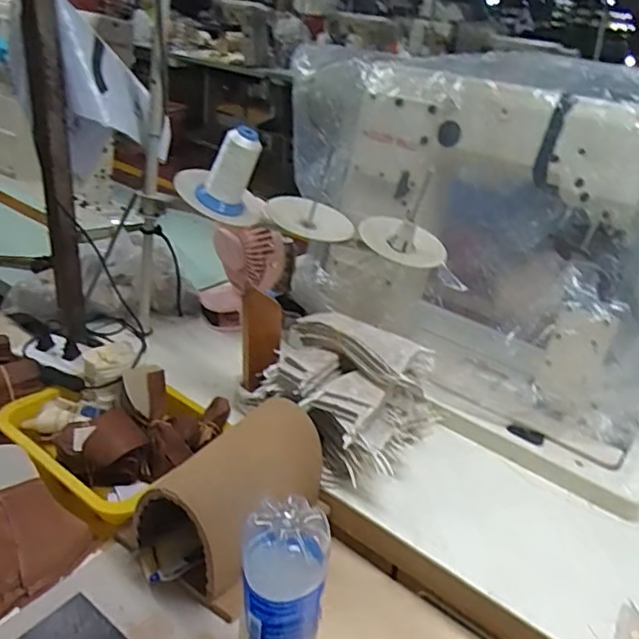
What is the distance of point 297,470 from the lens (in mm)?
631

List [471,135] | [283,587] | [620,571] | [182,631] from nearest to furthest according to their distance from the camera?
[283,587] < [182,631] < [620,571] < [471,135]

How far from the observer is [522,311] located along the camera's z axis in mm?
777

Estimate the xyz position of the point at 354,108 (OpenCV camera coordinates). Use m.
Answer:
(0.054, -0.323, 0.890)

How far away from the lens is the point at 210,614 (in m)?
0.554

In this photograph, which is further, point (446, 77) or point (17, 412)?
point (446, 77)

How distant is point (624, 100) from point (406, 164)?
0.929 ft

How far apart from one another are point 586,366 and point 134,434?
590 millimetres

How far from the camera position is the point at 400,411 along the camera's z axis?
72.3 centimetres

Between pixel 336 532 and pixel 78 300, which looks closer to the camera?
pixel 336 532

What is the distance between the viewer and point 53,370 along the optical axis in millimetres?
786

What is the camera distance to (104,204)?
4.343ft

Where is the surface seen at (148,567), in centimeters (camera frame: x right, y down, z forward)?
(-17.2, 25.0, 58.7)

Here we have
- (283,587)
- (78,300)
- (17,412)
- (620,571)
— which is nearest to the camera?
(283,587)

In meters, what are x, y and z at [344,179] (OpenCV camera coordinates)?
(0.038, -0.218, 0.904)

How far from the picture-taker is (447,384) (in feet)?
2.678

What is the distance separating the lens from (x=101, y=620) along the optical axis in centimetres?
52.0

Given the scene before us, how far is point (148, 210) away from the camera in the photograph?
81.6 centimetres

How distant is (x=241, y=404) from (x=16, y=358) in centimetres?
32.2

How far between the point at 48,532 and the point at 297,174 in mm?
658

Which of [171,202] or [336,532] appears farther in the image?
[171,202]

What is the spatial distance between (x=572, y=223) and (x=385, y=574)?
0.478 m

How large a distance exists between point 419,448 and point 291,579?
0.380m
